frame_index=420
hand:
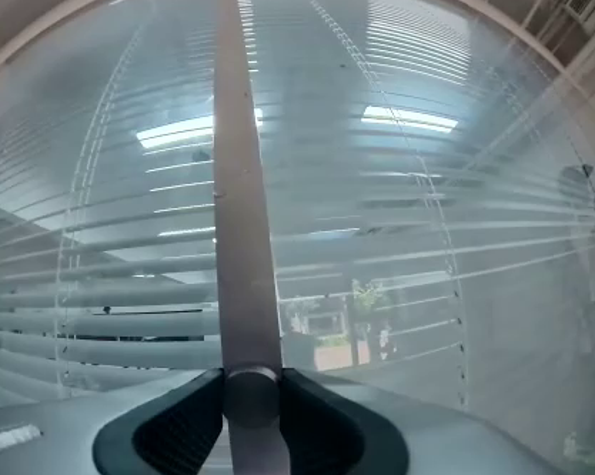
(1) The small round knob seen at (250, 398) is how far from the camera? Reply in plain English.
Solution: The estimated depth of the small round knob seen at (250, 398) from the camera is 9.2 centimeters.
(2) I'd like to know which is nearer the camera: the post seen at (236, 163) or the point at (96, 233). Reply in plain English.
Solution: Between the point at (96, 233) and the post seen at (236, 163), the nearer to the camera turns out to be the post seen at (236, 163).
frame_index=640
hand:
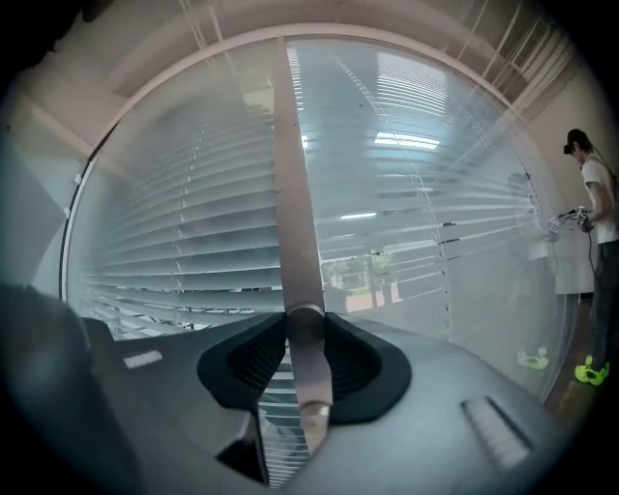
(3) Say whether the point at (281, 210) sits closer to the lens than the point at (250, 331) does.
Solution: no
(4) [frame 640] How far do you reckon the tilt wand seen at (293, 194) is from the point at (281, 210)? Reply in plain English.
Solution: distance from the tilt wand seen at (293, 194) to the point at (281, 210) is roughly 1.8 centimeters
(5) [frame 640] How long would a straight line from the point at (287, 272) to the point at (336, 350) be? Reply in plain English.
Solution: The point at (336, 350) lies at a distance from the point at (287, 272) of about 7.1 centimeters.
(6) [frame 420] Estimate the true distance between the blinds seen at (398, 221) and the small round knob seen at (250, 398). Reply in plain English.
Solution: The distance of the blinds seen at (398, 221) from the small round knob seen at (250, 398) is about 18.6 centimeters.
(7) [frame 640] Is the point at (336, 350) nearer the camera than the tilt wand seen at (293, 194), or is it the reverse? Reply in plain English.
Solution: From the camera's viewpoint, the closer of the point at (336, 350) and the tilt wand seen at (293, 194) is the point at (336, 350).
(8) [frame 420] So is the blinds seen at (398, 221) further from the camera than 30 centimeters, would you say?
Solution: no
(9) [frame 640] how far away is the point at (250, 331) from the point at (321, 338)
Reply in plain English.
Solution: The point at (321, 338) and the point at (250, 331) sit about 6.6 centimeters from each other.
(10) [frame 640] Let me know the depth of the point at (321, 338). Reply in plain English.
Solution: The range from the camera to the point at (321, 338) is 10.6 centimeters.
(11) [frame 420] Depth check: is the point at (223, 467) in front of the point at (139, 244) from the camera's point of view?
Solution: yes
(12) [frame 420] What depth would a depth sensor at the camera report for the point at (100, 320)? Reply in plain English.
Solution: The depth at the point at (100, 320) is 12.3 centimeters.
